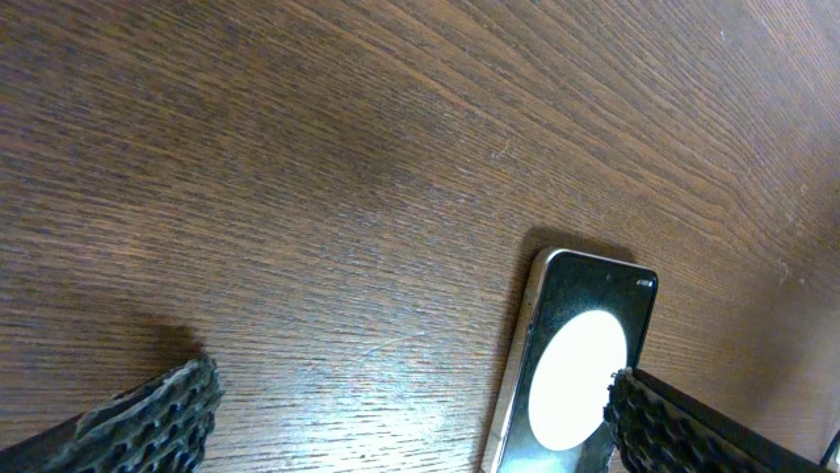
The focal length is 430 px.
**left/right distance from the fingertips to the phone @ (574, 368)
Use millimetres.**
59 right

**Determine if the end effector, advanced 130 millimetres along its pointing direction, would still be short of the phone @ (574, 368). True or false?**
false

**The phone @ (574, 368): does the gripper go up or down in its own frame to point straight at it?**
down

